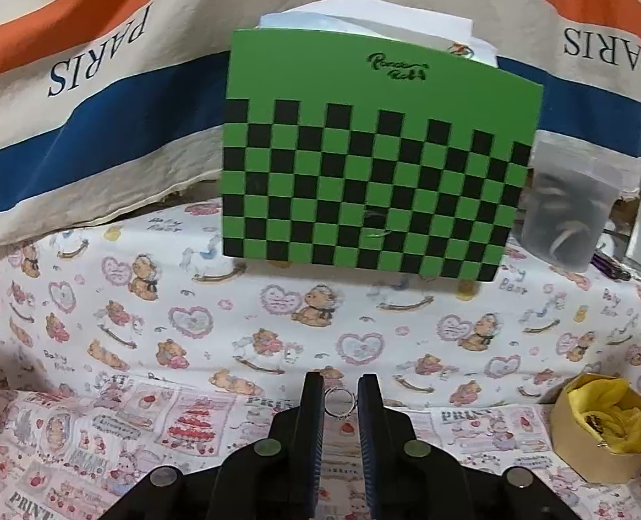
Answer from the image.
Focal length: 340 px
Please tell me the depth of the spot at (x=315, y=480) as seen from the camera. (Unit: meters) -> About 0.066 meters
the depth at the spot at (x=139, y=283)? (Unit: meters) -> About 0.234 meters
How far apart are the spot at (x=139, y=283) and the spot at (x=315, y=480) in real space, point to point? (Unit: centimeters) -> About 22.0 centimeters
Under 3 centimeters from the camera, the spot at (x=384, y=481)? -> No
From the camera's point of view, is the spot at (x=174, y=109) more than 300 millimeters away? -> No
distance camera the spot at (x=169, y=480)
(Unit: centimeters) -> About 5.8 centimeters
